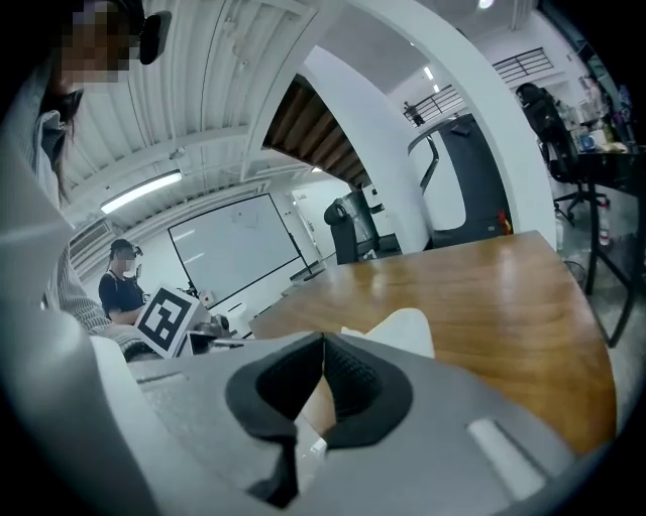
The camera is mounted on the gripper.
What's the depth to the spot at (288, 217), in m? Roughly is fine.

About 3.60 m from the camera.

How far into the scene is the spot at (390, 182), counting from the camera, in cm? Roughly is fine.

I'd estimate 116 cm.

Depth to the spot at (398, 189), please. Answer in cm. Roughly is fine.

121 cm, roughly.

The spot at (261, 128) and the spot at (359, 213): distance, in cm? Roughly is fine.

Approximately 186 cm.

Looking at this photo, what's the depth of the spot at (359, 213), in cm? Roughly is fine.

Its depth is about 225 cm.

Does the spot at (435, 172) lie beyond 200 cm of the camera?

no

